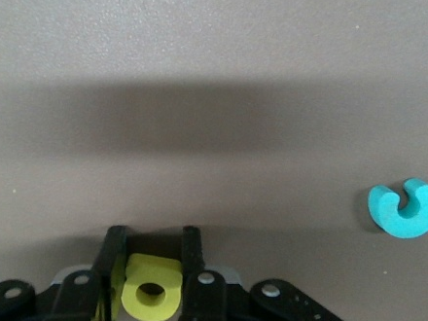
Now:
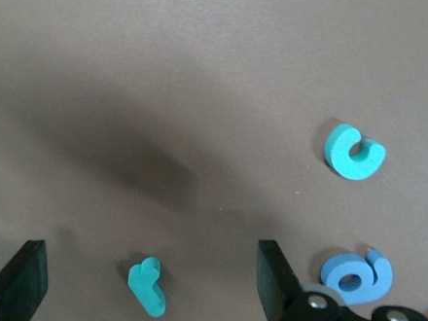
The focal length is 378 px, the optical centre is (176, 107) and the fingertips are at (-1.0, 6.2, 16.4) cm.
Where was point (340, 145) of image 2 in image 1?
[386, 209]
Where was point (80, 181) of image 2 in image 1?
out of view
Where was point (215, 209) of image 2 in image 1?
out of view
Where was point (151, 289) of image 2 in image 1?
out of view
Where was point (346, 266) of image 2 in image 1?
out of view
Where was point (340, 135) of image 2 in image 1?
[380, 201]
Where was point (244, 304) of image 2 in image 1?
out of view
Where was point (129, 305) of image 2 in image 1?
out of view
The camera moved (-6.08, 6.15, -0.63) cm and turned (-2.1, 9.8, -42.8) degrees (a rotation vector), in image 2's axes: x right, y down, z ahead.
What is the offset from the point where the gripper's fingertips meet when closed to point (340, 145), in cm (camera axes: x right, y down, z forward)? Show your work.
Match in image 1: (386, 209)
Lens distortion: small
Corrected for the turn = (386, 209) rotated by (2.1, -9.8, 42.8) degrees = (203, 276)
Shift in x = 203 − 340 = -137 px
Pixels from centre = 203 − 176 = 27 px
Depth = (focal length × move right − pixels from centre × move ahead) ÷ shift = (378 × (-6.08) − 27 × (-0.63)) ÷ (-137) = (-2298.24 − (-17.01)) ÷ (-137) = -2281.23 ÷ (-137) = 16.7 cm
Right of the camera = (x − centre x) × depth ÷ focal length = (340 − 176) × 16.7 ÷ 378 = 7.2 cm
Down from the camera = (y − centre y) × depth ÷ focal length = (145 − 107) × 16.7 ÷ 378 = 1.7 cm
Offset = (right, down, depth) − fingertips = (7.2, 1.7, 16.7) − (-1.0, 6.2, 16.4) = (8.2, -4.5, 0.3) cm
Between the fingers? no
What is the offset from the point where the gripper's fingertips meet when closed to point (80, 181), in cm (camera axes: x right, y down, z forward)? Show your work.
Match in image 1: out of view, so can't triangulate
Depth ≈ 17.4 cm
Right of the camera = (x − centre x) × depth ÷ focal length = (80 − 176) × 17.4 ÷ 378 = -4.4 cm
Down from the camera = (y − centre y) × depth ÷ focal length = (181 − 107) × 17.4 ÷ 378 = 3.4 cm
Offset = (right, down, depth) − fingertips = (-4.4, 3.4, 17.4) − (-1.0, 6.2, 16.4) = (-3.4, -2.8, 1.0) cm
Between the fingers? no
